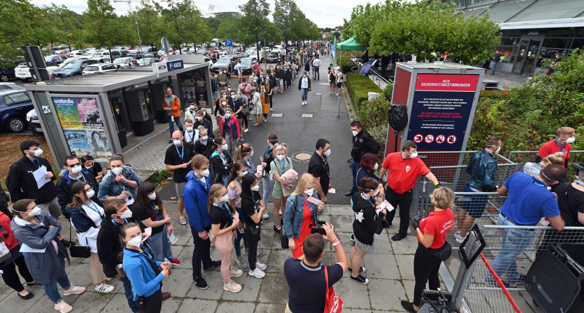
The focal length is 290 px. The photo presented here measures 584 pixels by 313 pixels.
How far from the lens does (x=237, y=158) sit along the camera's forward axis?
5535 millimetres

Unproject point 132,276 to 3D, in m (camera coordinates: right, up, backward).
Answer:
(-1.62, -1.23, -2.97)

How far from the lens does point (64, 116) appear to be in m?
8.08

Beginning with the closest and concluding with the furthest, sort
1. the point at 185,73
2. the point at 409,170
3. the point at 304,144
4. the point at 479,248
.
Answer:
the point at 479,248 < the point at 409,170 < the point at 304,144 < the point at 185,73

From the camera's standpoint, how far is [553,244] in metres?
3.96

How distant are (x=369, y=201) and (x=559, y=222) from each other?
250 cm

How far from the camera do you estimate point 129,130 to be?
11.5 metres

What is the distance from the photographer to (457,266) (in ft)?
16.2

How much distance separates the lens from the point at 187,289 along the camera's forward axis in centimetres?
455

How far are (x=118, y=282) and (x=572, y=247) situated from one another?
6.79m

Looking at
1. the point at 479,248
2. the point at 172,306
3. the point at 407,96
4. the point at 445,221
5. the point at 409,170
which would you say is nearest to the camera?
the point at 479,248

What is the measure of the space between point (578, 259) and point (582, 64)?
736 cm

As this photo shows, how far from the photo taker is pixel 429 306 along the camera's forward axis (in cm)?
295

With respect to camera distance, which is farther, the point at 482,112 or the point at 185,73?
the point at 185,73

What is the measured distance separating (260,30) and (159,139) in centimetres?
2140

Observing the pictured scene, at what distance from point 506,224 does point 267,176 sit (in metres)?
4.18

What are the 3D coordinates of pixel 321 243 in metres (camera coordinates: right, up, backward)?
(0.27, -0.79, -2.64)

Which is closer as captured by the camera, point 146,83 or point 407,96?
point 407,96

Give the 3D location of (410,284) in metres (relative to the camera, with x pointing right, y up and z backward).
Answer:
(1.86, -2.01, -4.55)

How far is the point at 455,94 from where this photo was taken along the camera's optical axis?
6.14m

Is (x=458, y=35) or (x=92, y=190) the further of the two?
(x=458, y=35)

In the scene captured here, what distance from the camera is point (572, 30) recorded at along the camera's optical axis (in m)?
19.2

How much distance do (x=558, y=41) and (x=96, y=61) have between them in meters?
36.6
